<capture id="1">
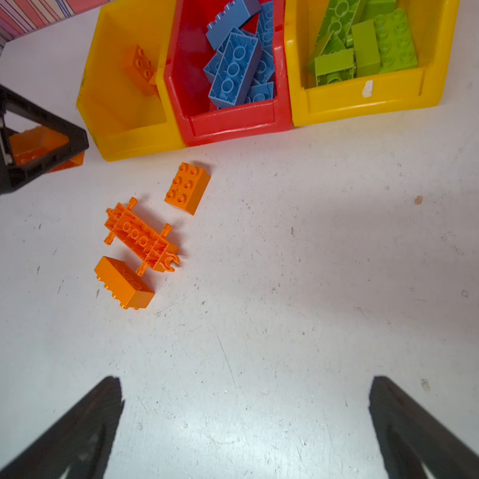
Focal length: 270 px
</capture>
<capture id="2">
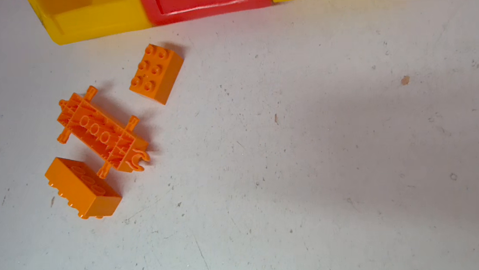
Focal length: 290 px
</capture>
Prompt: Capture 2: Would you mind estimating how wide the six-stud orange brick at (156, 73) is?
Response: ~0.037 m

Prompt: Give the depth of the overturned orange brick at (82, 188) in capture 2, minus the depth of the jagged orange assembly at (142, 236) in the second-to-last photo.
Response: -0.043 m

